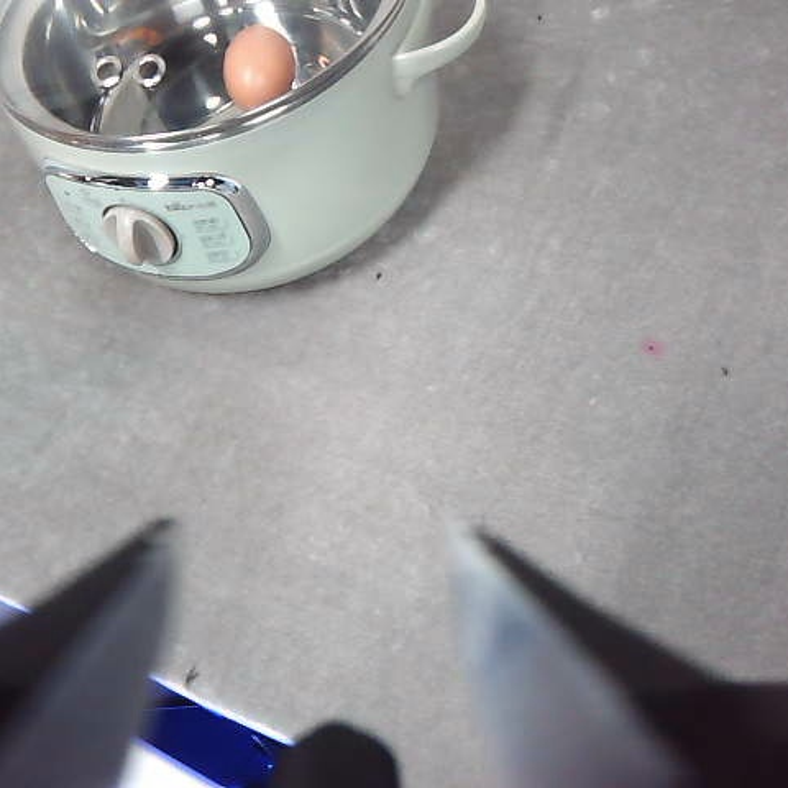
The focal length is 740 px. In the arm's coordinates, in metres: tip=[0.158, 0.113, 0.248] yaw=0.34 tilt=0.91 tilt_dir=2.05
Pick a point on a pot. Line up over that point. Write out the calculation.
Pot: pixel (206, 196)
Where the gripper would land: (409, 708)
Gap right in the image ≈ -0.081 m
Gap up in the image ≈ 0.215 m
Image right, in the arm's axes = (cos(yaw), sin(yaw)) = (cos(0.34), sin(0.34)) = (0.943, 0.333)
Image up, in the arm's axes = (-sin(yaw), cos(yaw)) = (-0.333, 0.943)
Move = gap right * image right + gap up * image up = -0.081 * (0.943, 0.333) + 0.215 * (-0.333, 0.943) = (-0.148, 0.176) m
New position = tip + move = (0.158, 0.113) + (-0.148, 0.176) = (0.010, 0.289) m
Length of the move = sqrt((-0.148)^2 + 0.176^2) = 0.230 m
Lined up to begin with (within 0.02 m)? 0.230 >= 0.02, so no
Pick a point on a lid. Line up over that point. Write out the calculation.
Lid: pixel (107, 74)
Where the gripper would land: (409, 708)
Gap right in the image ≈ -0.161 m
Gap up in the image ≈ 0.345 m
Image right, in the arm's axes = (cos(yaw), sin(yaw)) = (cos(0.34), sin(0.34)) = (0.943, 0.333)
Image up, in the arm's axes = (-sin(yaw), cos(yaw)) = (-0.333, 0.943)
Move = gap right * image right + gap up * image up = -0.161 * (0.943, 0.333) + 0.345 * (-0.333, 0.943) = (-0.267, 0.272) m
New position = tip + move = (0.158, 0.113) + (-0.267, 0.272) = (-0.109, 0.385) m
Length of the move = sqrt((-0.267)^2 + 0.272^2) = 0.381 m
Lined up to begin with (within 0.02 m)? 0.381 >= 0.02, so no
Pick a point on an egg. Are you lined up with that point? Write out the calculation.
Egg: pixel (260, 58)
Where the gripper would land: (409, 708)
Gap right in the image ≈ -0.064 m
Gap up in the image ≈ 0.334 m
Image right, in the arm's axes = (cos(yaw), sin(yaw)) = (cos(0.34), sin(0.34)) = (0.943, 0.333)
Image up, in the arm's axes = (-sin(yaw), cos(yaw)) = (-0.333, 0.943)
Move = gap right * image right + gap up * image up = -0.064 * (0.943, 0.333) + 0.334 * (-0.333, 0.943) = (-0.172, 0.294) m
New position = tip + move = (0.158, 0.113) + (-0.172, 0.294) = (-0.014, 0.407) m
Length of the move = sqrt((-0.172)^2 + 0.294^2) = 0.341 m
Lined up (within 0.02 m)? 0.341 >= 0.02, so no
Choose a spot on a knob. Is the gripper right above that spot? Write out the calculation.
Knob: pixel (143, 238)
Where the gripper would land: (409, 708)
Gap right in the image ≈ -0.121 m
Gap up in the image ≈ 0.213 m
Image right, in the arm's axes = (cos(yaw), sin(yaw)) = (cos(0.34), sin(0.34)) = (0.943, 0.333)
Image up, in the arm's axes = (-sin(yaw), cos(yaw)) = (-0.333, 0.943)
Move = gap right * image right + gap up * image up = -0.121 * (0.943, 0.333) + 0.213 * (-0.333, 0.943) = (-0.185, 0.161) m
New position = tip + move = (0.158, 0.113) + (-0.185, 0.161) = (-0.027, 0.274) m
Length of the move = sqrt((-0.185)^2 + 0.161^2) = 0.245 m
Lined up (within 0.02 m)? 0.245 >= 0.02, so no
